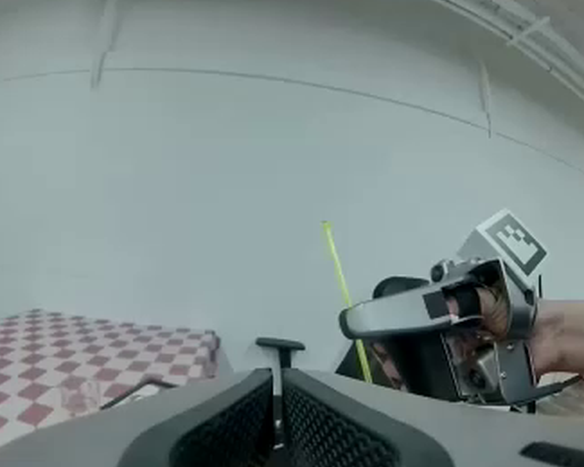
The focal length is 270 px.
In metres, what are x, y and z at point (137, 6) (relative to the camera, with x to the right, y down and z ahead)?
(-0.972, -1.474, 1.276)

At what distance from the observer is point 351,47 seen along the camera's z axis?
151.7cm

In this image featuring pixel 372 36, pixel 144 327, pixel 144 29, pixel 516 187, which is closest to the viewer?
pixel 144 327

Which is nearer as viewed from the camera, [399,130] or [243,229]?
[243,229]

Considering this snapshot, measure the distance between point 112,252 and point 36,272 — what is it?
490mm

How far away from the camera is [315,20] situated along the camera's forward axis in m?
1.484

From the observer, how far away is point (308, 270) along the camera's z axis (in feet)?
4.522

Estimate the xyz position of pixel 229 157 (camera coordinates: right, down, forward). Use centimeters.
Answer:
(-32.0, -39.2, 133.2)

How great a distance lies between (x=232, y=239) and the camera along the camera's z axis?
1313mm

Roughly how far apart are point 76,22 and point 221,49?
1049mm

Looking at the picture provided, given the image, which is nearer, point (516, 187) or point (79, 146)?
point (79, 146)

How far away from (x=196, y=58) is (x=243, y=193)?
849mm

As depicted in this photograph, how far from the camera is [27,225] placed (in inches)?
43.46

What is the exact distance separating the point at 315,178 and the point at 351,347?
2.982ft

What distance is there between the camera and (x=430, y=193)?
1.556m

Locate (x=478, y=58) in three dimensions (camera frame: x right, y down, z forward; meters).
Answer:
(1.537, -1.418, 1.751)

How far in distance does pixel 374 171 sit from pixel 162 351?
1.373 m

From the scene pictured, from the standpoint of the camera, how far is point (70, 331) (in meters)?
0.921

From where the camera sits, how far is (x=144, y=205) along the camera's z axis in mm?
1238

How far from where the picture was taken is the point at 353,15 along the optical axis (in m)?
1.541

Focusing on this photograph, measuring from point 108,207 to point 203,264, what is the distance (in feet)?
1.900

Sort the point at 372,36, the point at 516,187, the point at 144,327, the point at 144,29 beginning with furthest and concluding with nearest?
the point at 516,187, the point at 372,36, the point at 144,29, the point at 144,327

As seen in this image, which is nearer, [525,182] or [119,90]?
[119,90]
